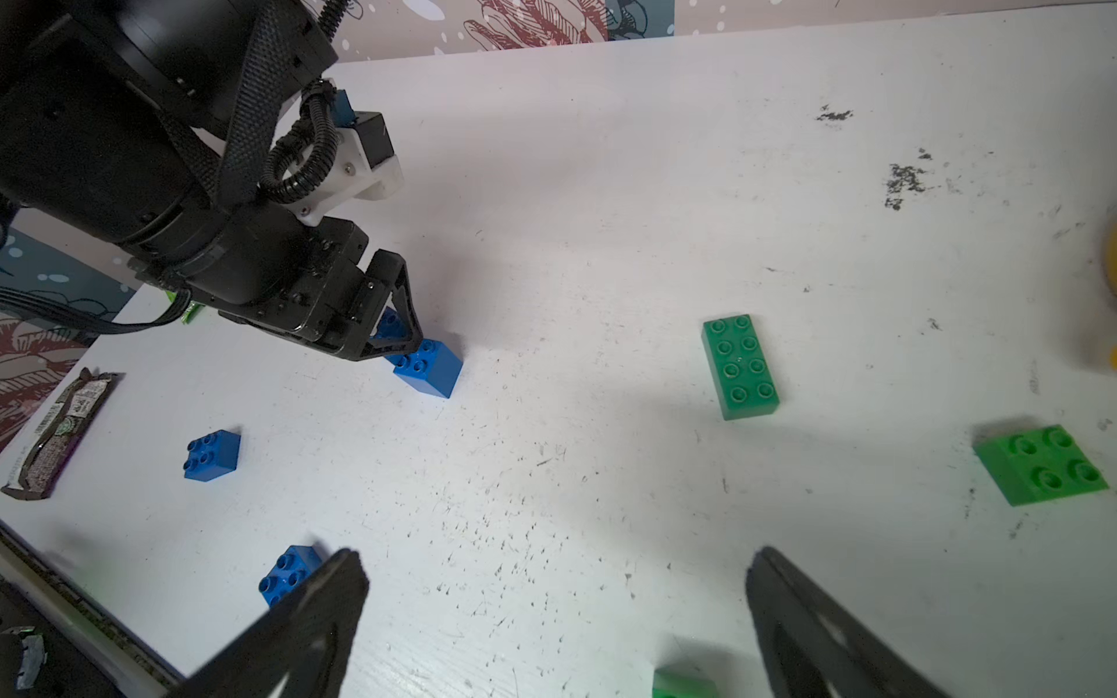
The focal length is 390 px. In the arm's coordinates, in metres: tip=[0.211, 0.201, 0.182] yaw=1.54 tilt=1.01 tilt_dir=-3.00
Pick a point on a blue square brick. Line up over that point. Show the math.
Blue square brick: at (428, 369)
Where the gripper would land: (631, 582)
Offset right in the image ~ -0.139 m
Offset up in the image ~ 0.132 m
Image right, in the arm's axes = (cos(yaw), sin(yaw)) = (cos(1.54), sin(1.54)) = (0.031, 1.000)
Image up, in the arm's axes = (-sin(yaw), cos(yaw)) = (-1.000, 0.031)
Move = offset right * image right + offset up * image up = -0.139 * (0.031, 1.000) + 0.132 * (-1.000, 0.031) = (-0.136, -0.135) m
Goal = tip + move = (0.211, 0.201) + (-0.136, -0.135) = (0.075, 0.066) m
Length of the move = sqrt((-0.136)**2 + (-0.135)**2) = 0.192 m
Lined up before the move (within 0.02 m)? 0.192 >= 0.02, so no
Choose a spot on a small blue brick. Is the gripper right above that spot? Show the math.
Small blue brick: at (211, 452)
Where the gripper would land: (631, 582)
Offset right in the image ~ -0.347 m
Offset up in the image ~ 0.088 m
Image right, in the arm's axes = (cos(yaw), sin(yaw)) = (cos(1.54), sin(1.54)) = (0.031, 1.000)
Image up, in the arm's axes = (-sin(yaw), cos(yaw)) = (-1.000, 0.031)
Move = offset right * image right + offset up * image up = -0.347 * (0.031, 1.000) + 0.088 * (-1.000, 0.031) = (-0.099, -0.344) m
Goal = tip + move = (0.211, 0.201) + (-0.099, -0.344) = (0.112, -0.143) m
Length of the move = sqrt((-0.099)**2 + (-0.344)**2) = 0.358 m
Lined up (within 0.02 m)? 0.358 >= 0.02, so no
